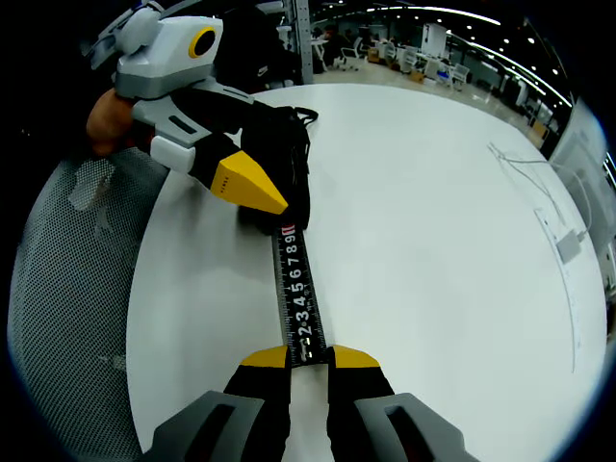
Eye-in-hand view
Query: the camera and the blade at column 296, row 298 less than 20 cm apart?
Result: yep
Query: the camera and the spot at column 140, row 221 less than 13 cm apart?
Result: nope
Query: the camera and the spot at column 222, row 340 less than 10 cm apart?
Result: nope
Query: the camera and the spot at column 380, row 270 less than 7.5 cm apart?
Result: nope
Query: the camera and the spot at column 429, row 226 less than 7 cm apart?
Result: nope
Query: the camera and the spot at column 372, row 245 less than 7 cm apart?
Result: nope
